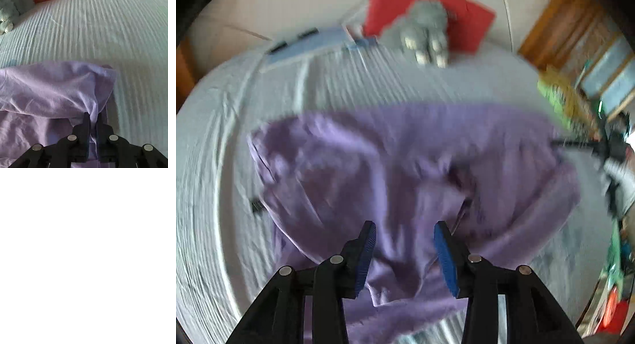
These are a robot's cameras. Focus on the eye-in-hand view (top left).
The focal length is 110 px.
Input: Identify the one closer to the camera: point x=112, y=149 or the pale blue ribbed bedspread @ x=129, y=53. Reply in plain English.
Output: Point x=112, y=149 sits closer.
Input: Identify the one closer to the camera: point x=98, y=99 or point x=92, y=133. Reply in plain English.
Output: Point x=92, y=133 sits closer.
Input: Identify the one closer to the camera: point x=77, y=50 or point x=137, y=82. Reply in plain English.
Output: Point x=137, y=82 sits closer.
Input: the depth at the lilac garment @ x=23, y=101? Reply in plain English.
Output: Estimated at 132 mm.
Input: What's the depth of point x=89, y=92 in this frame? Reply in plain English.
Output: Close to 116 mm.
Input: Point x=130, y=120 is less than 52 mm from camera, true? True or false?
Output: false
